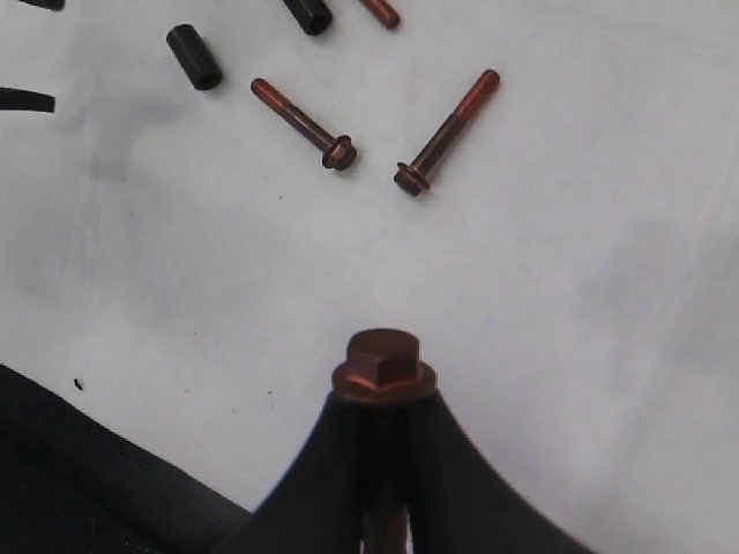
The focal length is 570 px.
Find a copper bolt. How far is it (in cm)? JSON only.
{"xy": [383, 372], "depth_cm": 10.3}
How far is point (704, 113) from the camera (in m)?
0.270
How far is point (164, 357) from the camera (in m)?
0.325
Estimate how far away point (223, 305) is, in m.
0.319
